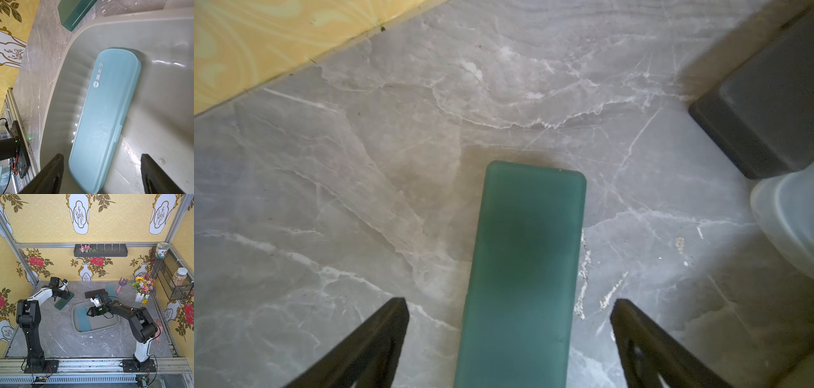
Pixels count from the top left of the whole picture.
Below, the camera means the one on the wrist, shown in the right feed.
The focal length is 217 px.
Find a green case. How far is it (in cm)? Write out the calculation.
Position in the image: (526, 268)
Endpoints: (471, 273), (575, 286)
Apparent size = sqrt((575 - 471)^2 + (286 - 273)^2) = 105 px
Real size: about 6.8 cm
Distance from the camera = focal length * real size / apparent size = 217 * 6.8 / 105 = 14.1 cm
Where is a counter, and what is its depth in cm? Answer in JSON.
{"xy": [361, 168], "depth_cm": 18.2}
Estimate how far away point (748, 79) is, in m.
0.140
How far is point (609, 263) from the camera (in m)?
0.158
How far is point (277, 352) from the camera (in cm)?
16.9
